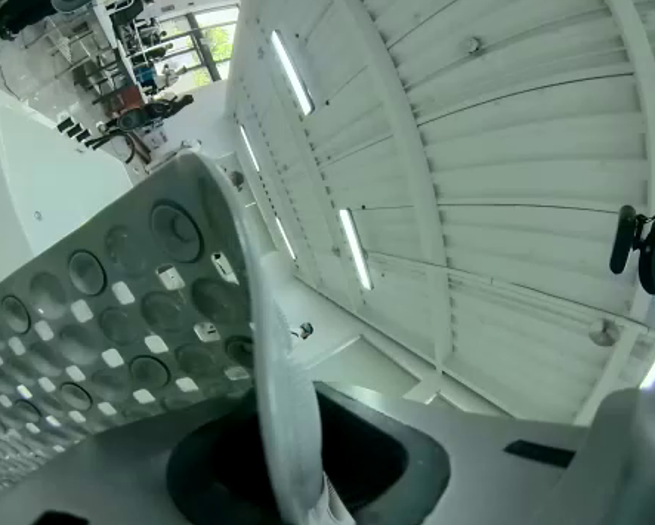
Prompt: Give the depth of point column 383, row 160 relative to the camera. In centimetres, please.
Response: about 232 cm

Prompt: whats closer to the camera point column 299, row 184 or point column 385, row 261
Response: point column 385, row 261

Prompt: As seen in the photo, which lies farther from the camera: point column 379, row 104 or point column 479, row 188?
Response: point column 379, row 104

